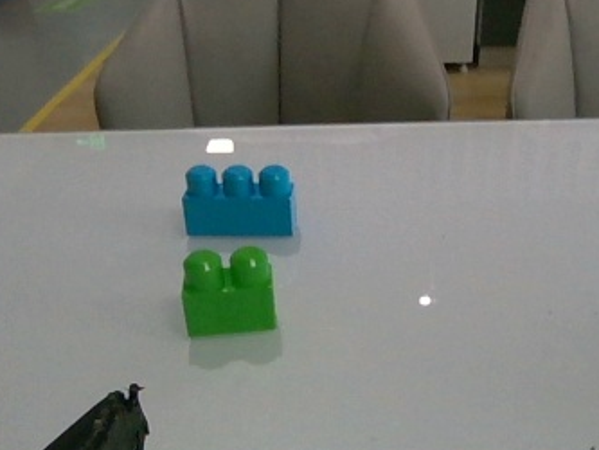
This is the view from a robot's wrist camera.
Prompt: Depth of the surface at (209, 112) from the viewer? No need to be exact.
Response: Roughly 1021 mm

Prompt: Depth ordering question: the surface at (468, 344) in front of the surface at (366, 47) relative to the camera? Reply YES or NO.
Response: YES

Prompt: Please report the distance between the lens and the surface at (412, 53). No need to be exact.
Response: Roughly 927 mm

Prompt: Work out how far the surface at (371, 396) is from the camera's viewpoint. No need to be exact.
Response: Roughly 464 mm

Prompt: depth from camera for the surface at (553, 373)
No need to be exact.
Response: Roughly 472 mm

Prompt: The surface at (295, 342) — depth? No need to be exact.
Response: Roughly 517 mm

